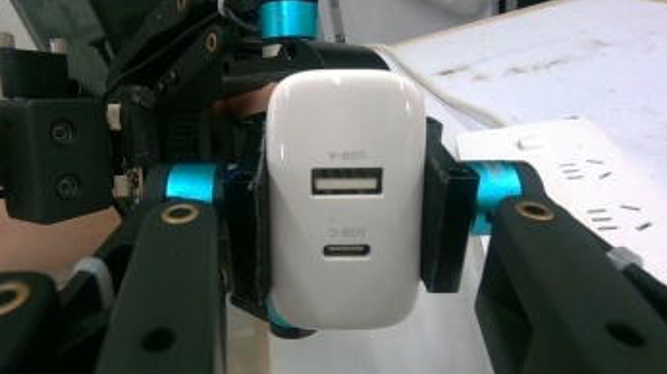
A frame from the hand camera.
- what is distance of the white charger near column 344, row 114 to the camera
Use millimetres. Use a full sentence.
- Seen from the camera, the white charger near column 344, row 114 lies at a depth of 93 millimetres.
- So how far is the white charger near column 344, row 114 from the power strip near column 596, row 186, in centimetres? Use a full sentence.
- The distance from the white charger near column 344, row 114 to the power strip near column 596, row 186 is 19.2 centimetres.
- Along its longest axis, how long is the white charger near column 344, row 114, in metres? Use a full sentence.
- A ruler laid along the white charger near column 344, row 114 would read about 0.059 metres.
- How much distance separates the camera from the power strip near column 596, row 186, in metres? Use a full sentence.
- Seen from the camera, the power strip near column 596, row 186 lies at a depth of 0.217 metres.
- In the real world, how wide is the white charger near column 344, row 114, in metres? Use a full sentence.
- To grasp the white charger near column 344, row 114, the gripper must open about 0.034 metres.
